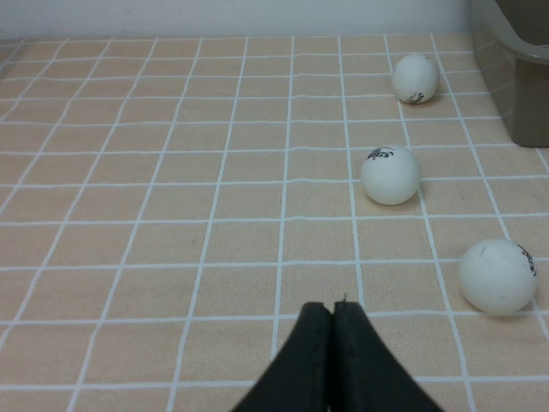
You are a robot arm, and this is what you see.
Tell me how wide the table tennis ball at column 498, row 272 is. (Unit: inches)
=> ~1.6 inches
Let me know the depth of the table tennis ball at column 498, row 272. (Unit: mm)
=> ~264 millimetres
